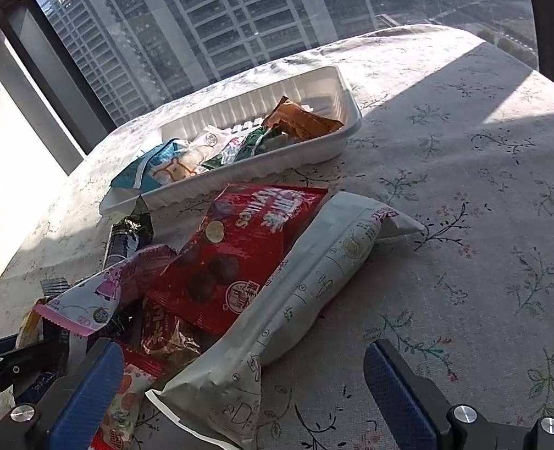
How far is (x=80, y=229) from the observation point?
16.15 inches

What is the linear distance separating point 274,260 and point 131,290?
4.12 inches

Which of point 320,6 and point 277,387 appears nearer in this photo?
point 277,387

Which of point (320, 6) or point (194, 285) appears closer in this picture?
point (194, 285)

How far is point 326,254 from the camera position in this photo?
160mm

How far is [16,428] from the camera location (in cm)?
4.9

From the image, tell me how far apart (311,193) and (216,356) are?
5.38 inches

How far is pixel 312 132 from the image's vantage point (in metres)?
0.304

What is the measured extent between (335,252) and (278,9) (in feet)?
2.083

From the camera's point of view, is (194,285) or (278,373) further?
(194,285)

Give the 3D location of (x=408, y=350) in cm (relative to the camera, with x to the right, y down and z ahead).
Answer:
(6.3, 5.6, 14.3)

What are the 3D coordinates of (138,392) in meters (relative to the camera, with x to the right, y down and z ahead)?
(-0.079, 0.096, 0.167)

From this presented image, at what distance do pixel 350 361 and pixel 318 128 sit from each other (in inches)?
8.36

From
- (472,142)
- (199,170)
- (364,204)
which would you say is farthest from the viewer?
(199,170)

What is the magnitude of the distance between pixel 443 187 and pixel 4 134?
77.0 centimetres

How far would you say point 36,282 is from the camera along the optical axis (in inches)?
14.00

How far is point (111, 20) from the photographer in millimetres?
610

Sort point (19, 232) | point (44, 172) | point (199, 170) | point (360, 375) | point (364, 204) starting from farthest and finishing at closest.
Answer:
point (44, 172), point (19, 232), point (199, 170), point (364, 204), point (360, 375)

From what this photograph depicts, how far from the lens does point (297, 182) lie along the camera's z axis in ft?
0.939

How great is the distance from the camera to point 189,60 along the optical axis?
0.689 metres

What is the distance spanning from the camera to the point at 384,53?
472mm

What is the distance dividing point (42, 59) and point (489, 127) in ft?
2.770

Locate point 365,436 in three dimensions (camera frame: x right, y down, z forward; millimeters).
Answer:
(40, 87, 120)
